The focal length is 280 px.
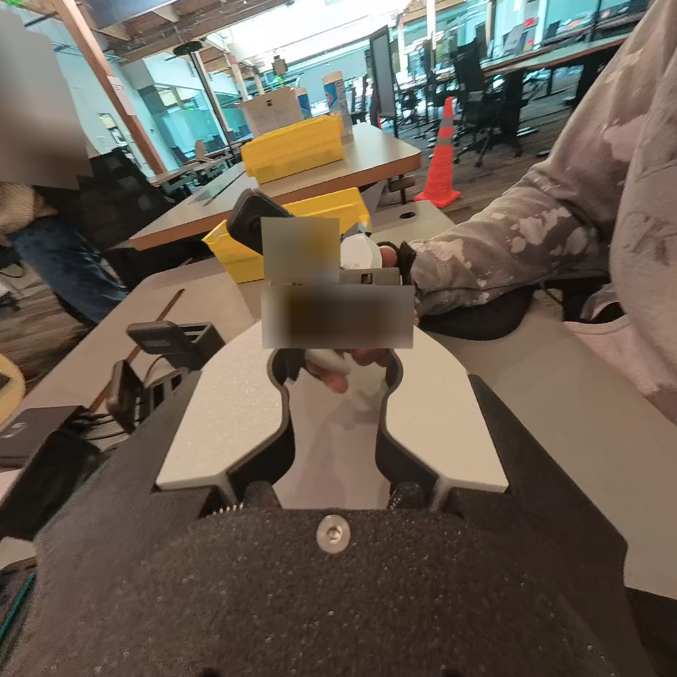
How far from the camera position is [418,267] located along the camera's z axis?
0.950ft

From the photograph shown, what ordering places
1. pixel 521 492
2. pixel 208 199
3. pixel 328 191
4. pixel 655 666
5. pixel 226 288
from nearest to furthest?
pixel 521 492 → pixel 655 666 → pixel 226 288 → pixel 328 191 → pixel 208 199

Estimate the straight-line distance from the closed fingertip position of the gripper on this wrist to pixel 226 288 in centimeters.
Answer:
50.5

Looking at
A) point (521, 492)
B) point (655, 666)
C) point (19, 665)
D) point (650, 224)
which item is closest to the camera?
point (19, 665)

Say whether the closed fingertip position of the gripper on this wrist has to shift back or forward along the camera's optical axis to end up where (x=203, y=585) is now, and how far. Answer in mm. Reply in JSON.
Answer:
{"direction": "back", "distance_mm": 101}

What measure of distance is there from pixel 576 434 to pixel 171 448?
269 millimetres

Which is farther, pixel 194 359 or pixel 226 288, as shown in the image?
pixel 226 288

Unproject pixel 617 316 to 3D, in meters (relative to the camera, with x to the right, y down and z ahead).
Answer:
(0.287, -0.023, 0.293)

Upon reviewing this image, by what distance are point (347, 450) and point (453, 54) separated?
4.126m

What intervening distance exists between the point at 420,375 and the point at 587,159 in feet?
1.142

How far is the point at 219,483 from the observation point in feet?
0.199

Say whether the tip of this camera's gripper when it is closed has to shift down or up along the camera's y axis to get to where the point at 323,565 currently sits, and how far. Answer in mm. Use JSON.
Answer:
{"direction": "down", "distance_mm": 46}

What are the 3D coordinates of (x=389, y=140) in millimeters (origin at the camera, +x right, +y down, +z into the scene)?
(154, -594, 854)

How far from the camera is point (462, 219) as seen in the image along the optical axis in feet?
6.975

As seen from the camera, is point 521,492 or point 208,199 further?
point 208,199

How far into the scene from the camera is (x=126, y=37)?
4.881 metres

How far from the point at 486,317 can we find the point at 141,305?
67.3 cm

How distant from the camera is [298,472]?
0.248 metres

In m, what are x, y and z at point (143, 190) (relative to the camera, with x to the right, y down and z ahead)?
(-0.970, -0.735, 1.414)

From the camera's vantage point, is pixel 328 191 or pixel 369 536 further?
pixel 328 191

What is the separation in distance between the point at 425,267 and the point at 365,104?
14.198 feet

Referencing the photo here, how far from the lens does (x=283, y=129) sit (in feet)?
3.323

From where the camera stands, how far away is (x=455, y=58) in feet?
9.380

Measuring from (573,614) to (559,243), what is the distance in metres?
0.381

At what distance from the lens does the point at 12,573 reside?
193mm

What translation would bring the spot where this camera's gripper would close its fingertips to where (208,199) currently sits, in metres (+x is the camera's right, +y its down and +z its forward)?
(-0.414, -0.435, 0.764)

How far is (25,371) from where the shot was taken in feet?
6.735
